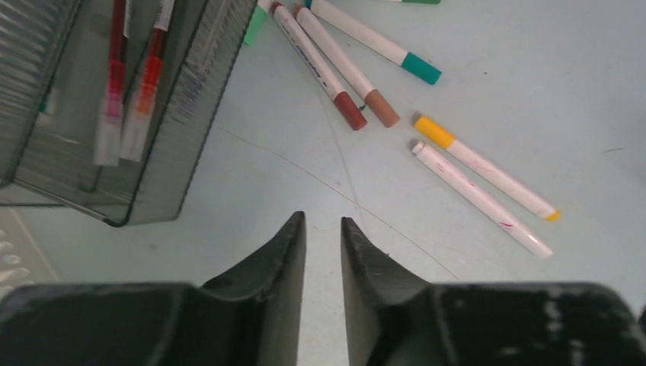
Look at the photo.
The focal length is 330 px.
Q: If you measured from the camera, would the spot at (133, 61) or the teal-capped marker @ (380, 44) be closer?
A: spot at (133, 61)
Q: If you measured from the camera, would the spot at (176, 120) or the yellow-capped marker @ (487, 171) be closer?
A: spot at (176, 120)
Q: does the camera sit more than 60 centimetres from the plain white marker @ (479, 199)
A: No
Q: Please tell me the depth of the spot at (397, 181) as seen from the camera. (in cm) Just the number.
A: 25.2
Q: the camera and the spot at (428, 230) more than 10 centimetres apart?
A: Yes
Q: depth of the spot at (620, 53)
(in cm) Just the number.
A: 24.5
